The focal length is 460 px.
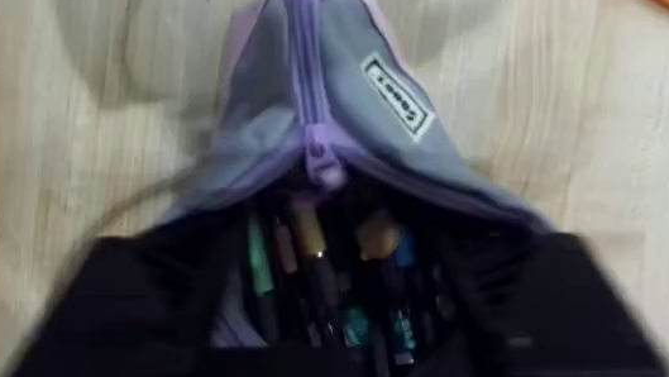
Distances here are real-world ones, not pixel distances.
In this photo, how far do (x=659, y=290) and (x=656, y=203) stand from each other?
0.048 metres

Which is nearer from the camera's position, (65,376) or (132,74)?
(65,376)

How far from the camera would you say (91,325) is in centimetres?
11.6

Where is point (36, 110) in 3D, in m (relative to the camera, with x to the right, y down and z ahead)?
(-0.153, -0.040, 0.236)

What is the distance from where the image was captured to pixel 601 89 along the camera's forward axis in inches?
9.59

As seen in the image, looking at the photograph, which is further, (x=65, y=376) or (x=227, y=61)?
(x=227, y=61)

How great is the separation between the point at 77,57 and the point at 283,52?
4.60 inches

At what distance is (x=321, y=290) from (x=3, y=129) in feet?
0.599

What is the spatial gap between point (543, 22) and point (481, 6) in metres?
0.034

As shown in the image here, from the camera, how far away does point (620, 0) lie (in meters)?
0.240

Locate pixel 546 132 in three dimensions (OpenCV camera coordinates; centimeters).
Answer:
(11.3, -3.0, 24.5)

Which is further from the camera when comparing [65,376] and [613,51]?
[613,51]

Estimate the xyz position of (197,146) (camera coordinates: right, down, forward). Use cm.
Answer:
(-7.1, -2.2, 24.0)

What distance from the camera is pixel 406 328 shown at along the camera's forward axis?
225 mm

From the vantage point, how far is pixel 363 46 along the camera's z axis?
20.2 centimetres

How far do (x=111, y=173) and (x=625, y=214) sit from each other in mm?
273

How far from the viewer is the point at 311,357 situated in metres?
0.103

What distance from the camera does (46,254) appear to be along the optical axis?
0.242 metres

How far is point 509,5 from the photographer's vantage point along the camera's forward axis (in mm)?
238

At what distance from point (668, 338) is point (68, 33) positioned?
0.359 metres

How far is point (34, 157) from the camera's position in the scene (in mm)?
238
